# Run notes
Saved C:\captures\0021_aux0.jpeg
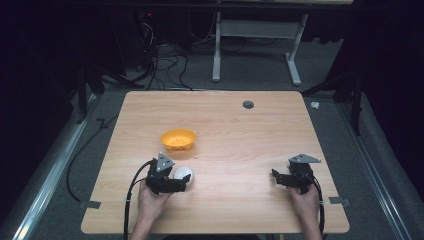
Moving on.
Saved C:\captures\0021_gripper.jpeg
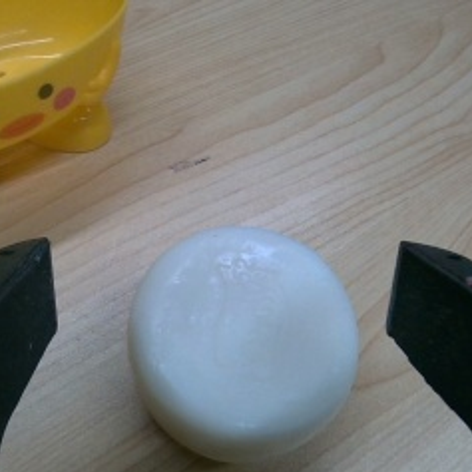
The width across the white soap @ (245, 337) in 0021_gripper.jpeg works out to 61 mm.
